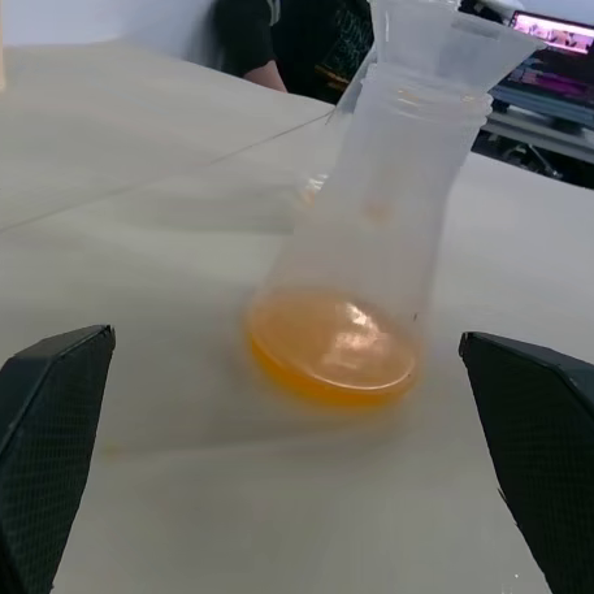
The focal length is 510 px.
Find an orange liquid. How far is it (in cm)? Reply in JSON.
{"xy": [358, 369], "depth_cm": 23.2}
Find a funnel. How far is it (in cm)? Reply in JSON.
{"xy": [441, 51], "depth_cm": 15.9}
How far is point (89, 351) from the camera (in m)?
0.09
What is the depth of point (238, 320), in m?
0.26
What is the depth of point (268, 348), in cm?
23.2
